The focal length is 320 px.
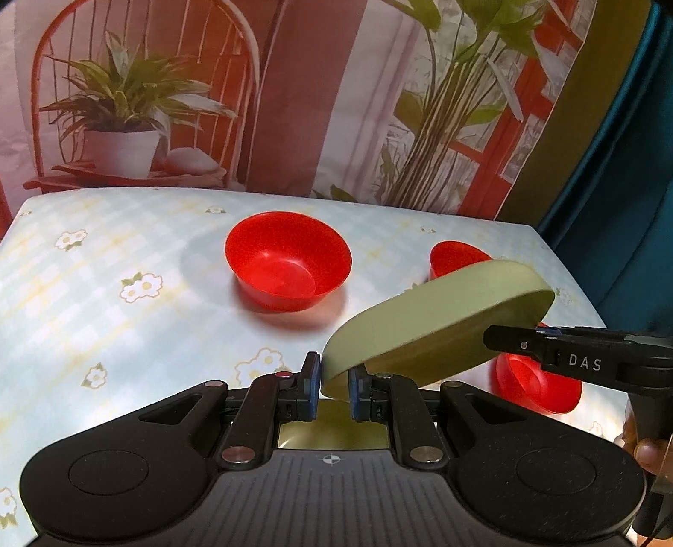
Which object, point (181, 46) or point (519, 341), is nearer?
point (519, 341)

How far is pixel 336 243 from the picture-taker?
0.318m

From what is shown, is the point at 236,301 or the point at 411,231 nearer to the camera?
the point at 236,301

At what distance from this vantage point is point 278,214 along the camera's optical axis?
32.3 centimetres

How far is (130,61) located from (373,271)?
45.6 centimetres

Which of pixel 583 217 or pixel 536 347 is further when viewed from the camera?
pixel 583 217

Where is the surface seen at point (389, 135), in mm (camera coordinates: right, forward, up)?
(86, 479, 224)

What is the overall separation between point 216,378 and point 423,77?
480 millimetres

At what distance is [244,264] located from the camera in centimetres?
30.5

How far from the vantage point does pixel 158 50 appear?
30.9 centimetres

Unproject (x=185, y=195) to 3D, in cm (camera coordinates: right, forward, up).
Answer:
(-20.7, 39.7, 10.9)

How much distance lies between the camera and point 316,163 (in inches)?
19.85

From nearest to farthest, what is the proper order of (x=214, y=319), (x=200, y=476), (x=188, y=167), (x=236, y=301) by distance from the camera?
(x=200, y=476)
(x=214, y=319)
(x=236, y=301)
(x=188, y=167)

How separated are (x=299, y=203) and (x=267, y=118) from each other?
141mm

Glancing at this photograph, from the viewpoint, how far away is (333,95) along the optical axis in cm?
42.1

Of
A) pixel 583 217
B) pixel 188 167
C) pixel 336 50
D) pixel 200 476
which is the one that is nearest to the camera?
pixel 200 476

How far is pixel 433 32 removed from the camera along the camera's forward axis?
353 millimetres

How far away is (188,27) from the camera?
11.77 inches

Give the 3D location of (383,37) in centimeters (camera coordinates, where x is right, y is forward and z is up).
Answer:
(6.6, 35.6, 33.2)

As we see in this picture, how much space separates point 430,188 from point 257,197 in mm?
311

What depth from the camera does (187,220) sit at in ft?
1.173

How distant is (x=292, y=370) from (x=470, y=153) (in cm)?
47.6

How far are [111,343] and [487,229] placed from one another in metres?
0.596
